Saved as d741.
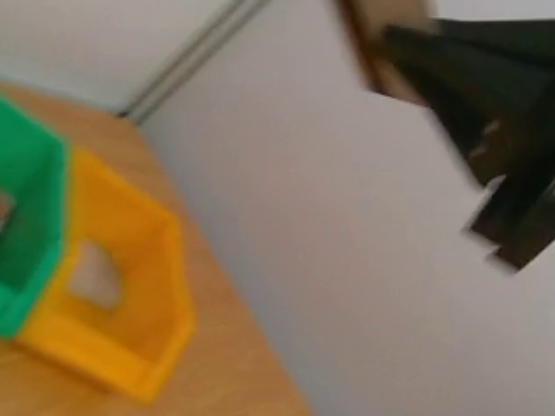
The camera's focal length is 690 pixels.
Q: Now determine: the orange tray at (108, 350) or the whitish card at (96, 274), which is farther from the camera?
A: the whitish card
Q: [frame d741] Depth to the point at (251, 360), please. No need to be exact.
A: about 74 centimeters
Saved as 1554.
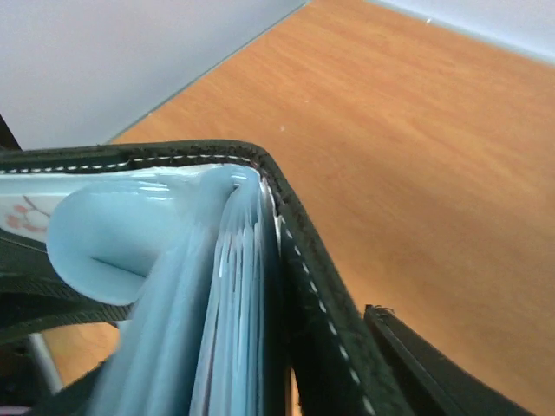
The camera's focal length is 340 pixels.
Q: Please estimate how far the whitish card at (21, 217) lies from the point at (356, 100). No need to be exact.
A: about 47 centimeters
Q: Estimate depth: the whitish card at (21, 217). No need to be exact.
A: about 8 centimeters
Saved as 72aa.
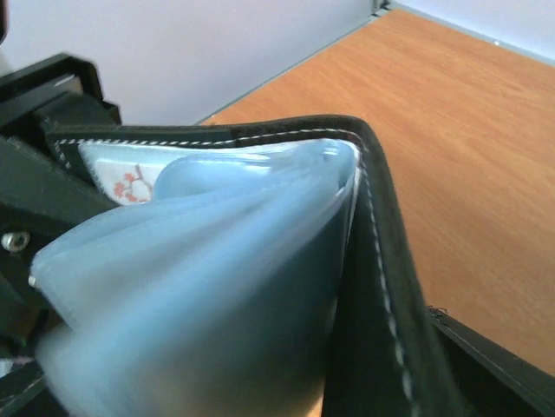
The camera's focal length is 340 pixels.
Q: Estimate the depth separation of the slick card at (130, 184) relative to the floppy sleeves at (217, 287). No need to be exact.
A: about 3 centimeters
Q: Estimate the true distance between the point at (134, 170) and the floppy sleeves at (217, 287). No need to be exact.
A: about 4 centimeters
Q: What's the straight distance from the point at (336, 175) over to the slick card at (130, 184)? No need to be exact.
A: about 6 centimeters
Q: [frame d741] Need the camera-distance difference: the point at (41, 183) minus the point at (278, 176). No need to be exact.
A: about -32 centimeters
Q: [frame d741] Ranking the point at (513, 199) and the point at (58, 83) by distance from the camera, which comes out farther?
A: the point at (58, 83)
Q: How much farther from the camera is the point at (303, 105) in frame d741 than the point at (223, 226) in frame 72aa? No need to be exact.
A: 77 centimeters
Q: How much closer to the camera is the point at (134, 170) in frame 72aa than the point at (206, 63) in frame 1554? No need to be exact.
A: 57 centimeters
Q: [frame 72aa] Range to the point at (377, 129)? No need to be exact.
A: about 49 centimeters
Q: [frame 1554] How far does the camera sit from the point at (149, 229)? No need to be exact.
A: about 8 centimeters
